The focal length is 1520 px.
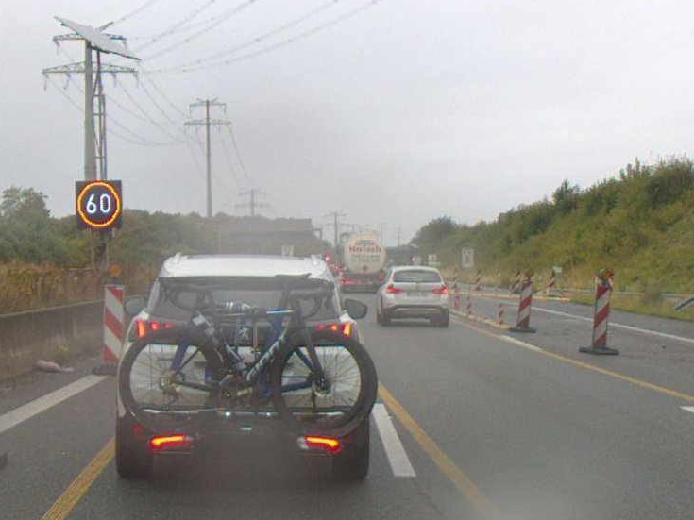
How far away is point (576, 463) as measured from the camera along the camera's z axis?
12.0 metres

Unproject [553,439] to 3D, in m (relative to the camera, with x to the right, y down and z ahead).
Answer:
(1.84, 1.53, 13.75)

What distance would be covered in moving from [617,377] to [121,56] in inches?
759

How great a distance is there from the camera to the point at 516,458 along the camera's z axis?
12.2 metres

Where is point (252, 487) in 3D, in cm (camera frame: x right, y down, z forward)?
(-59, 135, 947)

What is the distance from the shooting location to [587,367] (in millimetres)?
23647

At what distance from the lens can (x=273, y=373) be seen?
9906mm

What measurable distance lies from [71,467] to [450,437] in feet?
12.8

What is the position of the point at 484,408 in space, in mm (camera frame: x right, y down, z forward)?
(1502, 1545, 16765)

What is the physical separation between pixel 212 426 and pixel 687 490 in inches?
134

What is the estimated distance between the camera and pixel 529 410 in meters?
16.6

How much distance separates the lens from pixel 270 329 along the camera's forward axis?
10.2 metres

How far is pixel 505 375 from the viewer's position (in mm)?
21719

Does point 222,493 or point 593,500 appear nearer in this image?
point 222,493

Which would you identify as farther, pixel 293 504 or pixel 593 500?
pixel 593 500

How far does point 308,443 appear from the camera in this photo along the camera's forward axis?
9532 mm

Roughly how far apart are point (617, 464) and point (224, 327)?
4066 millimetres

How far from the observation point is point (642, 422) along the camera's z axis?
50.1 ft

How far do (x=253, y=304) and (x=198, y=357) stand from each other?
50 cm

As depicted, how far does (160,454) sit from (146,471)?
0.49 m
